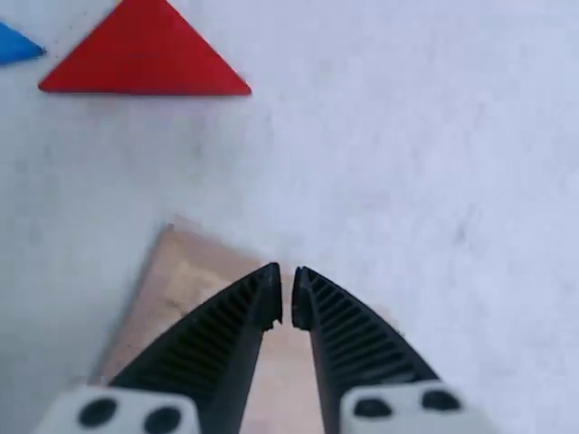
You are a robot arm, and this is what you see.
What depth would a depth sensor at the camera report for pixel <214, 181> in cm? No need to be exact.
It's 20 centimeters away.
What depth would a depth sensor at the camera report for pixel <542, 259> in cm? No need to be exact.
It's 22 centimeters away.
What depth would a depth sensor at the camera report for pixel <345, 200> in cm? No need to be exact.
It's 21 centimeters away.
